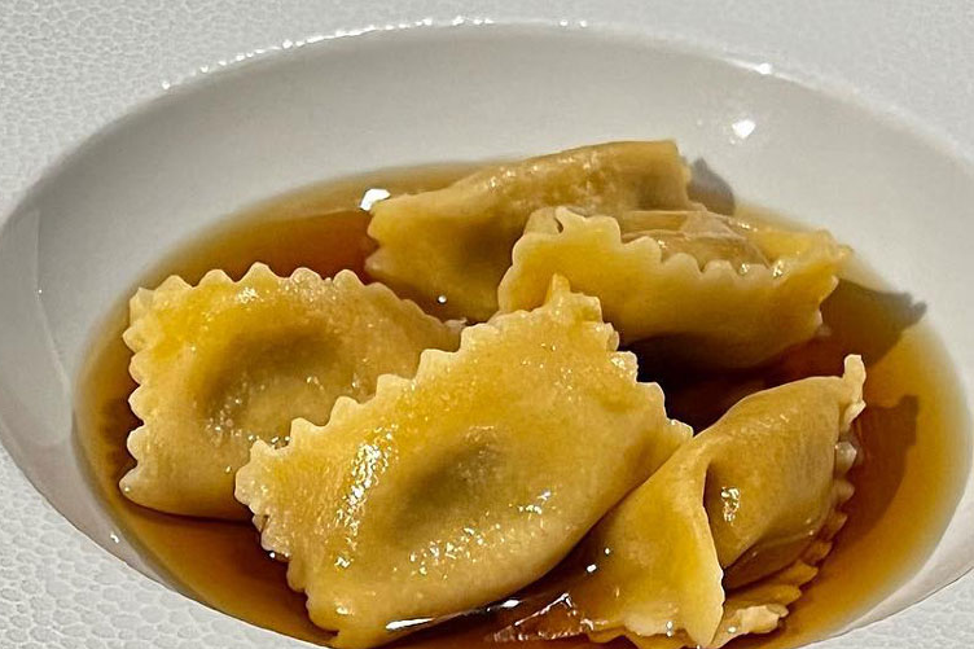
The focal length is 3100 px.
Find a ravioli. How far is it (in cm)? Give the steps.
Position in the image: (459, 472)
Edges: (288, 562), (637, 377)
Size in pixels = √((637 - 288)² + (562 - 377)²) = 395 px
Actual size ≈ 4.2 cm
Depth = focal length · actual size / size in pixels = 3100 · 4.2 / 395 = 33.0 cm
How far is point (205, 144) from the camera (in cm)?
37.5
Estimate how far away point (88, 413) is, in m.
0.35
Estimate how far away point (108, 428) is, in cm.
35.3
